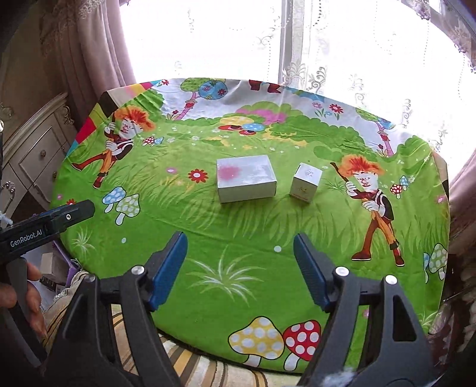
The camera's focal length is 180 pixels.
1. For a two-finger grasp, how wide is the small white box seen at 247,178?
86 millimetres.
2. How much distance separates the camera from the small white box seen at 247,178?
273 millimetres.
